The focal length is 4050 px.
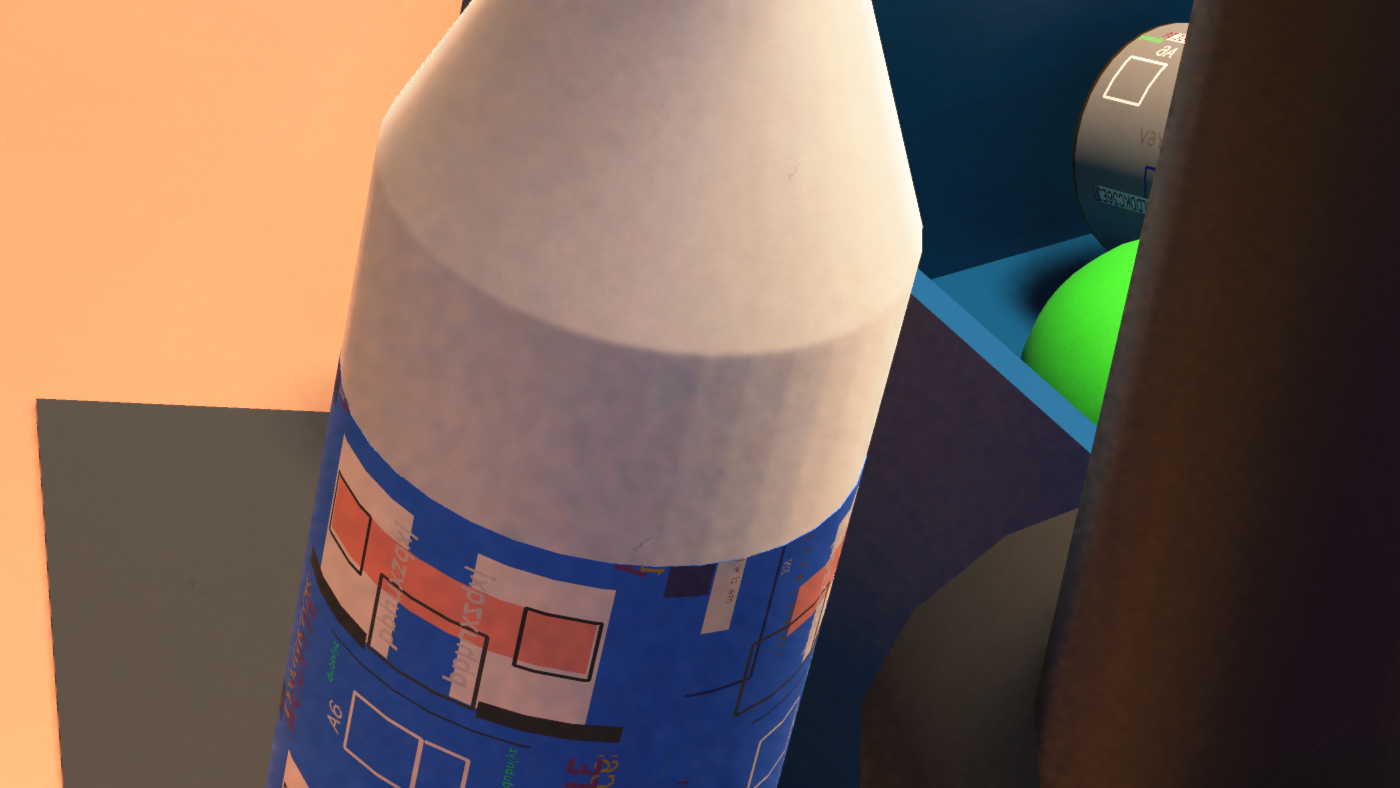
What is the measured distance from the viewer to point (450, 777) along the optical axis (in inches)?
22.46

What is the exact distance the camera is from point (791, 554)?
0.558 meters

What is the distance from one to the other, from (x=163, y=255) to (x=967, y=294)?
0.174 meters

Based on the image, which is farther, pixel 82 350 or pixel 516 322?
pixel 82 350

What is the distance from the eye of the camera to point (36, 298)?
82.3 centimetres

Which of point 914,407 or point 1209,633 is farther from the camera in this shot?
point 914,407

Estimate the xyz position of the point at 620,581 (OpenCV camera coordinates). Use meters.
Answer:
(-0.011, 0.025, 0.547)

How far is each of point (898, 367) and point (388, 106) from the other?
0.261 m

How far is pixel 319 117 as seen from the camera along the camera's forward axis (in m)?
0.896

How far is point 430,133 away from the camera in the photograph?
535mm

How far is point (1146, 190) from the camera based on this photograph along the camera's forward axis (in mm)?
838

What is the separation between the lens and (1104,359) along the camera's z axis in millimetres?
778

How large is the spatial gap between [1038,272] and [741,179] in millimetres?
379

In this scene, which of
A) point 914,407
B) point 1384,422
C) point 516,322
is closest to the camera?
point 1384,422

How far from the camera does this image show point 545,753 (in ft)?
1.852

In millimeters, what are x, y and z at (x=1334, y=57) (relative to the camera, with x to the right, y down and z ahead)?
(63, -33, 401)

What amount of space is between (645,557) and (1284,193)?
154 mm

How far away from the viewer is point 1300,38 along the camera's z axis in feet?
1.320

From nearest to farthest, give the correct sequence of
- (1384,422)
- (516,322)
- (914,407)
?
(1384,422) → (516,322) → (914,407)

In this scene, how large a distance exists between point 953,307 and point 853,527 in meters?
0.049

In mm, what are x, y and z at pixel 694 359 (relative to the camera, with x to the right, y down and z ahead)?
(-1, -4, 525)

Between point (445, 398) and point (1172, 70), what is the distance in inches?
13.24

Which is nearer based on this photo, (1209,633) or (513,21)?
(1209,633)
